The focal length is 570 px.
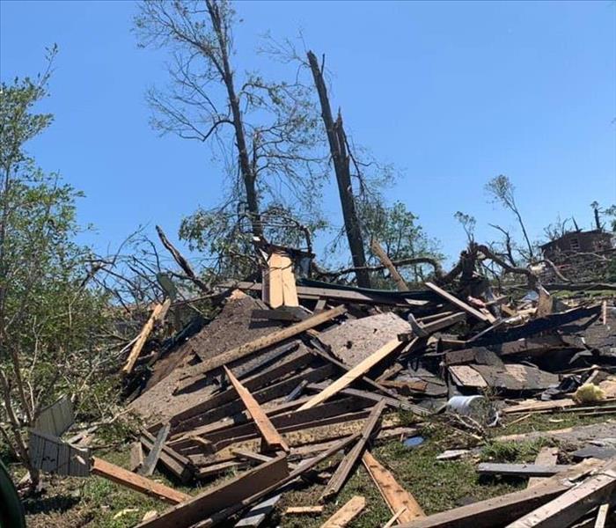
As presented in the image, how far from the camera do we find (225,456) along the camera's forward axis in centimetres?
555

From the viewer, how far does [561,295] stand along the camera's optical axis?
48.2 feet

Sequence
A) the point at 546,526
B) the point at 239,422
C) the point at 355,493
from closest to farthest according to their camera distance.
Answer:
the point at 546,526 → the point at 355,493 → the point at 239,422

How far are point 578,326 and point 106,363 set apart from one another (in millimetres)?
7042

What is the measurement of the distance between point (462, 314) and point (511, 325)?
770 mm

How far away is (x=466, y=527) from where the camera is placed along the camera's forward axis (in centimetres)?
332

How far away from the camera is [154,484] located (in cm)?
481

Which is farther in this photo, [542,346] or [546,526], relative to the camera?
[542,346]

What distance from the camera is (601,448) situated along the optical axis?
445 cm

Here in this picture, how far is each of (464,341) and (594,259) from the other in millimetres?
11754

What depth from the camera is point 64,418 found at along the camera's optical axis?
5387 mm

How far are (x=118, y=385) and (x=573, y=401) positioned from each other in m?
6.34

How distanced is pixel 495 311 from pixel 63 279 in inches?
282

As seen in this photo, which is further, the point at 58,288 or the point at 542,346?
the point at 542,346

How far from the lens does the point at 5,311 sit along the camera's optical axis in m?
5.20

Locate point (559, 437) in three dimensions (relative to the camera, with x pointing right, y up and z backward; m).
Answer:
(2.19, -1.52, -5.01)

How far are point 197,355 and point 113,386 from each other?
5.12 ft

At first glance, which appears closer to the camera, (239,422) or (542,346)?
(239,422)

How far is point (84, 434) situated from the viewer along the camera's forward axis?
7008 millimetres

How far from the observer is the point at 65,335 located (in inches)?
224

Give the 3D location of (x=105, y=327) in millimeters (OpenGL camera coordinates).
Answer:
(-2510, -790, -7113)

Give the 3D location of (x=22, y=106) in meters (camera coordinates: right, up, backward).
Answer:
(-2.58, 1.42, -5.18)

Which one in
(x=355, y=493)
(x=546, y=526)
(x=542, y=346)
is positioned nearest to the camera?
(x=546, y=526)
